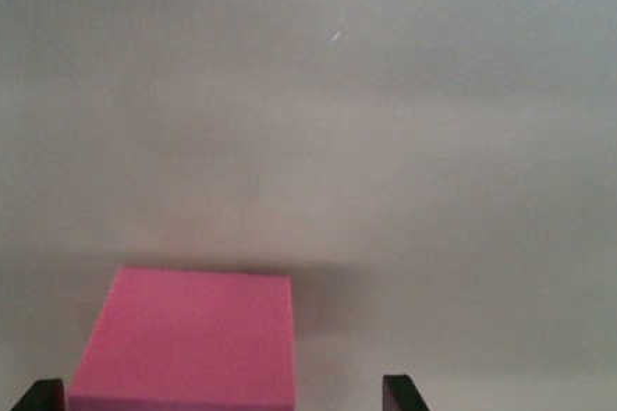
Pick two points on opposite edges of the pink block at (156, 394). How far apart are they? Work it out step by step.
Actual size ~ 5.5 cm
Endpoints: (68, 394), (293, 394)
Size in pixels = 293 - 68 = 225 px
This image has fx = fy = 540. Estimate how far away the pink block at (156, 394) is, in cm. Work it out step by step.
Depth = focal length * actual size / size in pixels = 540 * 5.5 / 225 = 13.2 cm
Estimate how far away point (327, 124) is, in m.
0.160
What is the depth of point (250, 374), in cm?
14.0
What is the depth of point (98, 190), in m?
0.170
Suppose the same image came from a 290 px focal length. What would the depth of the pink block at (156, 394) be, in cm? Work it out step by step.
Depth = focal length * actual size / size in pixels = 290 * 5.5 / 225 = 7.1 cm
